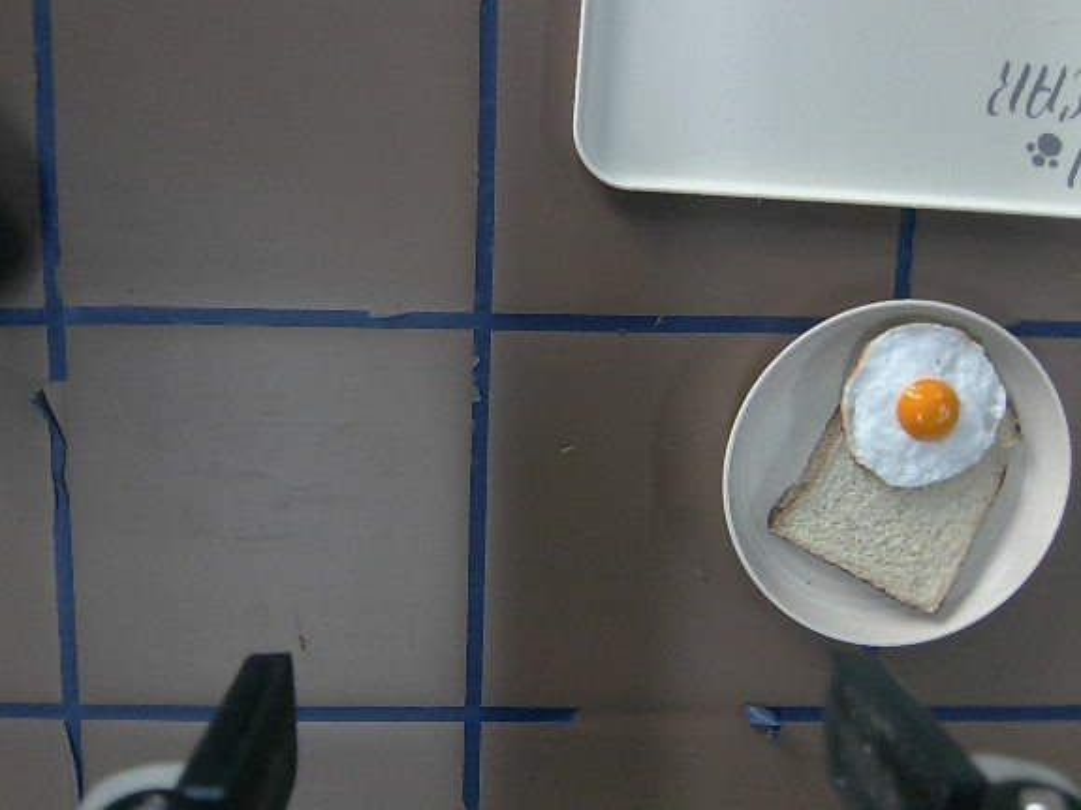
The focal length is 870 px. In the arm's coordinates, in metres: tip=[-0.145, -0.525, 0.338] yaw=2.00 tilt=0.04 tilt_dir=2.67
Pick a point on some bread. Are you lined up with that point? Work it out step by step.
Bread: at (903, 538)
Spot straight below the gripper: (492, 410)
Offset right in the picture ≈ 0.231 m
Offset up in the picture ≈ -0.078 m
Picture right, in the arm's axes = (cos(yaw), sin(yaw)) = (cos(2.00), sin(2.00)) = (-0.416, 0.909)
Picture up, in the arm's axes = (-sin(yaw), cos(yaw)) = (-0.909, -0.416)
Move = offset right * picture right + offset up * picture up = 0.231 * (-0.416, 0.909) + (-0.078) * (-0.909, -0.416) = (-0.025, 0.242) m
Goal = tip + move = (-0.145, -0.525) + (-0.025, 0.242) = (-0.170, -0.283) m
Length of the move = sqrt((-0.025)^2 + 0.242^2) = 0.243 m
Lined up (within 0.02 m)? 0.243 >= 0.02, so no
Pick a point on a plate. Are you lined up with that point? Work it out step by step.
Plate: at (786, 410)
Spot straight below the gripper: (492, 410)
Offset right in the picture ≈ 0.168 m
Offset up in the picture ≈ -0.004 m
Picture right, in the arm's axes = (cos(yaw), sin(yaw)) = (cos(2.00), sin(2.00)) = (-0.416, 0.909)
Picture up, in the arm's axes = (-sin(yaw), cos(yaw)) = (-0.909, -0.416)
Move = offset right * picture right + offset up * picture up = 0.168 * (-0.416, 0.909) + (-0.004) * (-0.909, -0.416) = (-0.066, 0.154) m
Goal = tip + move = (-0.145, -0.525) + (-0.066, 0.154) = (-0.211, -0.371) m
Length of the move = sqrt((-0.066)^2 + 0.154^2) = 0.168 m
Lined up (within 0.02 m)? 0.168 >= 0.02, so no
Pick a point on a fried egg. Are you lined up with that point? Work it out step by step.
Fried egg: at (924, 395)
Spot straight below the gripper: (492, 410)
Offset right in the picture ≈ 0.233 m
Offset up in the picture ≈ 0.005 m
Picture right, in the arm's axes = (cos(yaw), sin(yaw)) = (cos(2.00), sin(2.00)) = (-0.416, 0.909)
Picture up, in the arm's axes = (-sin(yaw), cos(yaw)) = (-0.909, -0.416)
Move = offset right * picture right + offset up * picture up = 0.233 * (-0.416, 0.909) + 0.005 * (-0.909, -0.416) = (-0.101, 0.210) m
Goal = tip + move = (-0.145, -0.525) + (-0.101, 0.210) = (-0.246, -0.315) m
Length of the move = sqrt((-0.101)^2 + 0.210^2) = 0.233 m
Lined up (within 0.02 m)? 0.233 >= 0.02, so no
